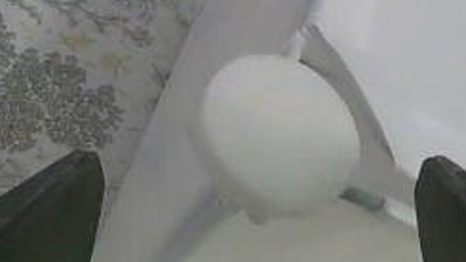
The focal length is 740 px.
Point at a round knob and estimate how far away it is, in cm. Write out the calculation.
Location: (274, 137)
Edge pixels: (234, 60), (314, 207)
Apparent span = √((314 − 234)² + (207 − 60)²) = 167 px
Physical span ≈ 3.4 cm
Distance from the camera = focal length × physical span ÷ apparent span = 740 × 3.4 ÷ 167 = 15.1 cm
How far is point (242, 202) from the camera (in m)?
0.14
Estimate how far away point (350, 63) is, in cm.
17.1
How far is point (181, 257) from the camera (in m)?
0.21
